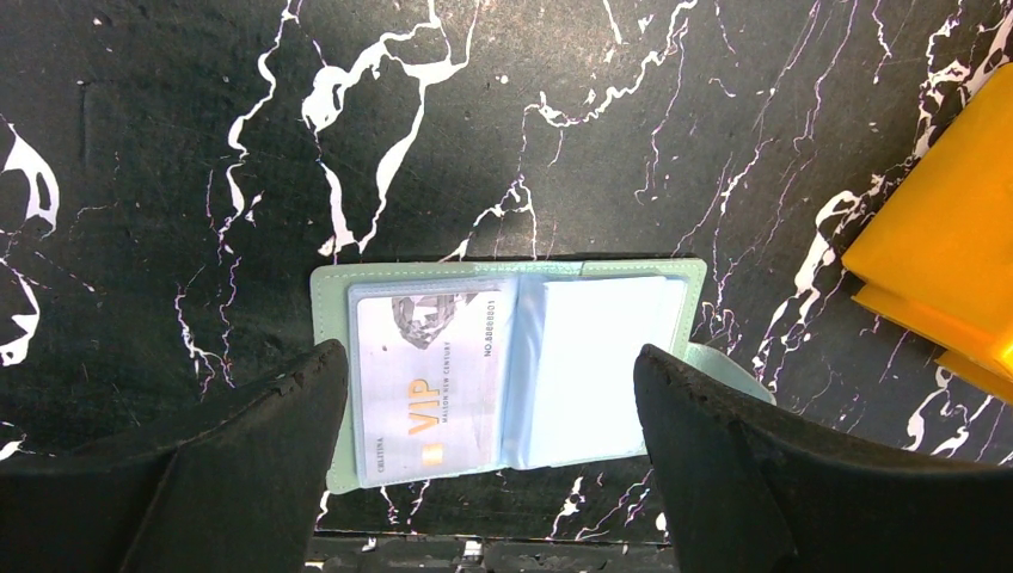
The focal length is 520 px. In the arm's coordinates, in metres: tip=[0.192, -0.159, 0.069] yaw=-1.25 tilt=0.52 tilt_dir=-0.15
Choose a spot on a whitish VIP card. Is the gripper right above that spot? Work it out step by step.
Whitish VIP card: at (434, 337)
Where the gripper would land: (459, 290)
Gap right in the picture ≈ -0.010 m
Gap up in the picture ≈ -0.019 m
Picture right, in the arm's axes = (cos(yaw), sin(yaw)) = (cos(-1.25), sin(-1.25)) = (0.315, -0.949)
Picture up, in the arm's axes = (-sin(yaw), cos(yaw)) = (0.949, 0.315)
Move = gap right × picture right + gap up × picture up = -0.010 × (0.315, -0.949) + (-0.019) × (0.949, 0.315) = (-0.021, 0.004) m
New position = tip + move = (0.192, -0.159) + (-0.021, 0.004) = (0.171, -0.155) m
Length of the move = √((-0.021)² + 0.004²) = 0.021 m
Lined up (within 0.02 m)? 0.021 ≥ 0.02, so no
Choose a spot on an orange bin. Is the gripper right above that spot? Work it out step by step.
Orange bin: at (929, 256)
Where the gripper would land: (459, 290)
Gap right in the picture ≈ 0.186 m
Gap up in the picture ≈ 0.008 m
Picture right, in the arm's axes = (cos(yaw), sin(yaw)) = (cos(-1.25), sin(-1.25)) = (0.315, -0.949)
Picture up, in the arm's axes = (-sin(yaw), cos(yaw)) = (0.949, 0.315)
Move = gap right × picture right + gap up × picture up = 0.186 × (0.315, -0.949) + 0.008 × (0.949, 0.315) = (0.066, -0.174) m
New position = tip + move = (0.192, -0.159) + (0.066, -0.174) = (0.258, -0.333) m
Length of the move = √(0.066² + (-0.174)²) = 0.186 m
Lined up (within 0.02 m)? 0.186 ≥ 0.02, so no
